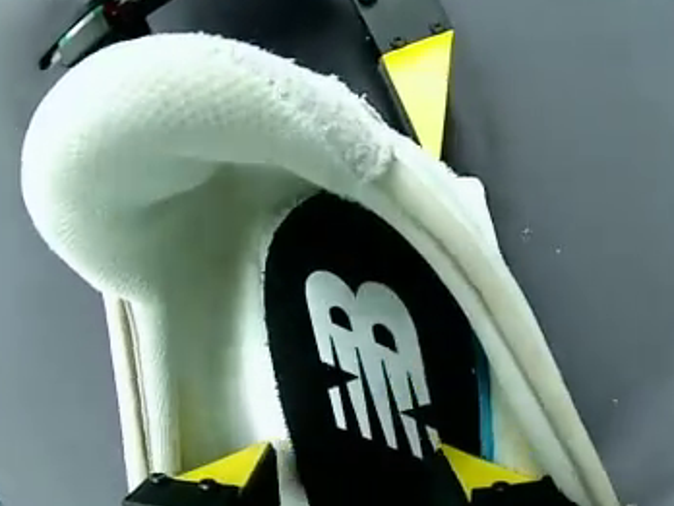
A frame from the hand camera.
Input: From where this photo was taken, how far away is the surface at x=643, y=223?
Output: roughly 11.4 cm
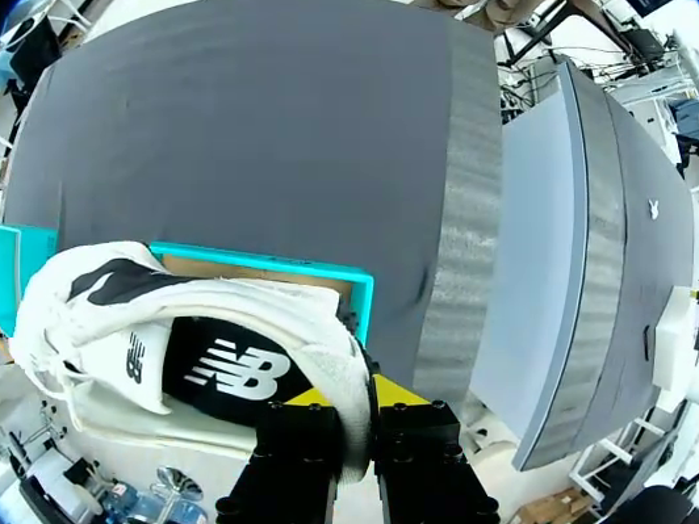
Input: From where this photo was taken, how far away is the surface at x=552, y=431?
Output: roughly 52.7 cm
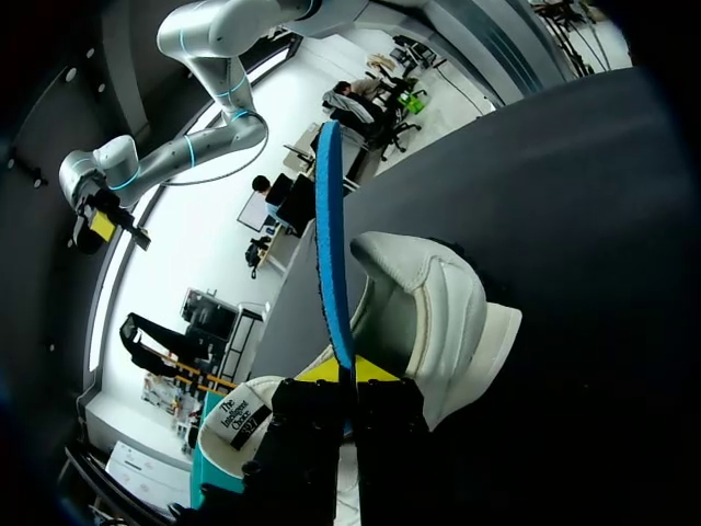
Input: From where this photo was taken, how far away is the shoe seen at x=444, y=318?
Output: roughly 10.0 cm
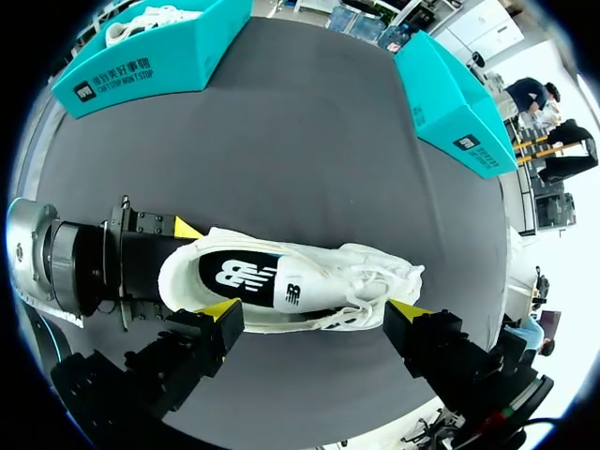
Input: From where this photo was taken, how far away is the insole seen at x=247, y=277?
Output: roughly 18.1 cm
